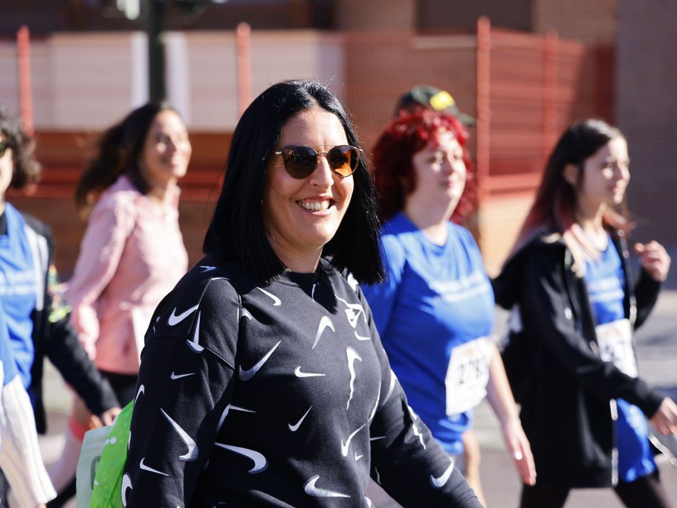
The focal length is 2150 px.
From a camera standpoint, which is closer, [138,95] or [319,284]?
[319,284]

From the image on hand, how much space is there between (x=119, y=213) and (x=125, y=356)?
1.93ft

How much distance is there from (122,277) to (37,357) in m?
1.52

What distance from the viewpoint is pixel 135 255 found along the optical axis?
29.0ft

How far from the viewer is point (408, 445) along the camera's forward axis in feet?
15.9

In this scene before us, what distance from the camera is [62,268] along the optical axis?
28.4 metres

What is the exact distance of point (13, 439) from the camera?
5.75 metres

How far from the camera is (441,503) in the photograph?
4.78 metres

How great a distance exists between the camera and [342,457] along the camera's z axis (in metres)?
4.22

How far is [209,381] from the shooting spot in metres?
3.86

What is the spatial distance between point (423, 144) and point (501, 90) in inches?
769

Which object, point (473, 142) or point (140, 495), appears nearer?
point (140, 495)

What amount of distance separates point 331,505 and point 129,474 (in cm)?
48

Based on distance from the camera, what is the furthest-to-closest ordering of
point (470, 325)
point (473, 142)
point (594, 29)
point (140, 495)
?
point (594, 29) → point (473, 142) → point (470, 325) → point (140, 495)

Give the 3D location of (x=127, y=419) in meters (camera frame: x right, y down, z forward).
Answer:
(-0.41, 0.32, 4.13)

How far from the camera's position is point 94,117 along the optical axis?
2764 centimetres

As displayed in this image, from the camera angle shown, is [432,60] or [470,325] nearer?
[470,325]

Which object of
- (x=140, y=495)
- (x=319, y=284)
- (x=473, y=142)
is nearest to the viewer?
(x=140, y=495)

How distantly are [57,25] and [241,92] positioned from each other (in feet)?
39.5

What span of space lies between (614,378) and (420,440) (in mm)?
2451

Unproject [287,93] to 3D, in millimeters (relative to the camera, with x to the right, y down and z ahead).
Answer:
(-101, -320, 4299)

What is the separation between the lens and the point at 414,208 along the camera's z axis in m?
7.28

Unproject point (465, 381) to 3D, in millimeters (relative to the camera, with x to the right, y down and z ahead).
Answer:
(413, 413, 6991)
